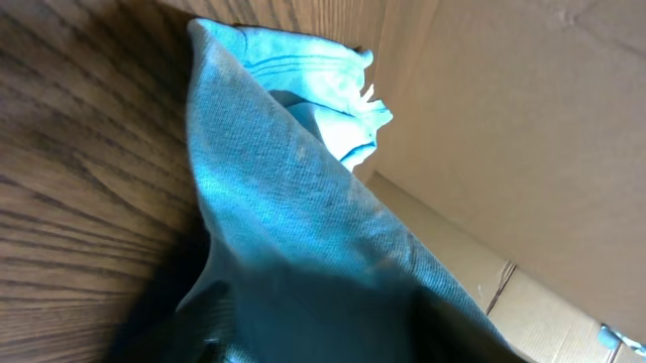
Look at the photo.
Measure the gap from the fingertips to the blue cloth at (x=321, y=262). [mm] 19
